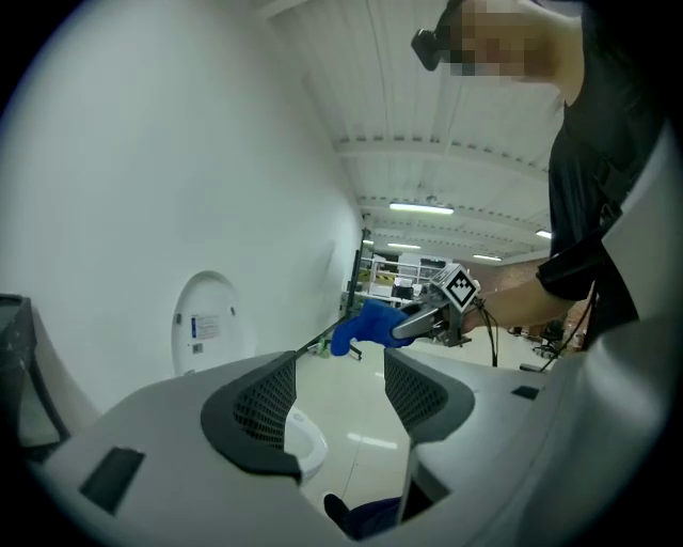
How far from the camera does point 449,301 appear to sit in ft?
0.876

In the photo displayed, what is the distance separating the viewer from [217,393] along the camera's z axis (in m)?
0.040

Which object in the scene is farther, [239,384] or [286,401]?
[286,401]

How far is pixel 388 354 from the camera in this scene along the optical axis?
8.8 cm

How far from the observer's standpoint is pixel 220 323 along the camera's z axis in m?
0.621

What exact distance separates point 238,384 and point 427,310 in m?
0.308

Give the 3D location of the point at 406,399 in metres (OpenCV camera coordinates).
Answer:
(0.033, 0.067, 0.069)

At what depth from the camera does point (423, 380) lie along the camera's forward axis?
0.059 m

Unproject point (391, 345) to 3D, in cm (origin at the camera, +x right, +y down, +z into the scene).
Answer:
(8.9, 13.3, 27.6)

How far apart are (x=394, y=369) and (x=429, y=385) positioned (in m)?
0.028

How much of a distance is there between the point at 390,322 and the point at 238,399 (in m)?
0.274

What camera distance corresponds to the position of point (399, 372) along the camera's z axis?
77 mm

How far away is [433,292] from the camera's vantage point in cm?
30.9

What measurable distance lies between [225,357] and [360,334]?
0.751 m

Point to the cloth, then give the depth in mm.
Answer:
(364, 324), 300 mm

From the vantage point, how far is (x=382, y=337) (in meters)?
0.282

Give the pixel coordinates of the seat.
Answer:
(306, 439)

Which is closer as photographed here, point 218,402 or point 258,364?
point 218,402
